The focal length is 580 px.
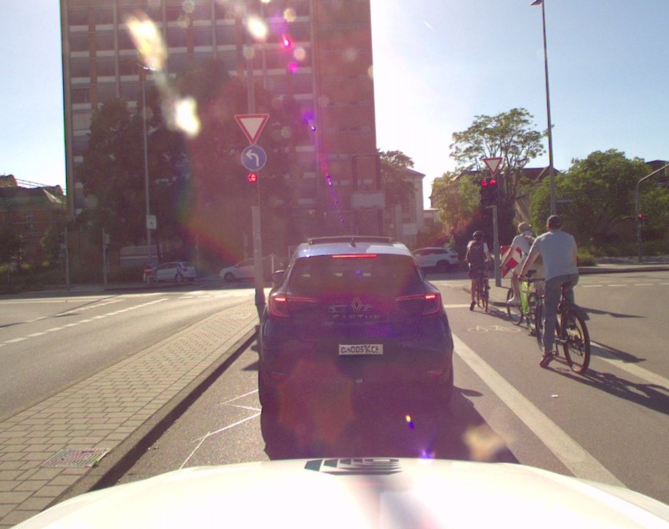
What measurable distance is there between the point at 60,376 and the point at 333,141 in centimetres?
7440

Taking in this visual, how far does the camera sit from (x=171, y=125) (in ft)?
170

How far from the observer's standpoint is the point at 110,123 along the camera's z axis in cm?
5066

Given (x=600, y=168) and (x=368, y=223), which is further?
(x=368, y=223)

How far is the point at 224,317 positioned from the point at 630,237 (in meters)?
53.1

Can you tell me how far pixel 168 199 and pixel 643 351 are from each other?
45.7 m

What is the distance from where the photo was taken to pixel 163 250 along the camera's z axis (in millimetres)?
67563

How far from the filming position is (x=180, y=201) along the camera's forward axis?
49359 millimetres

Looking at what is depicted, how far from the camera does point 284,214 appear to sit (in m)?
65.0

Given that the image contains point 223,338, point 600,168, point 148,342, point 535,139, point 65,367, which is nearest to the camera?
point 65,367

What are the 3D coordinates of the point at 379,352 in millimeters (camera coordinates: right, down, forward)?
(384, 748, 5032)

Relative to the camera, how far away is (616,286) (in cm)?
1625

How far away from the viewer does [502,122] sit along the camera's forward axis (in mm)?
68853

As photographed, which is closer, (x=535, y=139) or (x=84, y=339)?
(x=84, y=339)

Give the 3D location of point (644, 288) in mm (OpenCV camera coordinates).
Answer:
(8347, 631, 15497)

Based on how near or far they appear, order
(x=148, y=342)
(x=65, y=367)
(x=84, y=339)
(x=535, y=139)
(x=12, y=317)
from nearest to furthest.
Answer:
(x=65, y=367) → (x=148, y=342) → (x=84, y=339) → (x=12, y=317) → (x=535, y=139)

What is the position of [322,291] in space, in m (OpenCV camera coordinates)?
(-0.10, 0.22, 5.02)

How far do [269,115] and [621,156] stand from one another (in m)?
39.1

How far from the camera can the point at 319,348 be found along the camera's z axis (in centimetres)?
504

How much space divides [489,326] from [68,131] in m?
81.6

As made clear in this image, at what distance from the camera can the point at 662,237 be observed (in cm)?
4888

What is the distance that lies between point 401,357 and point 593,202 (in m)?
41.0
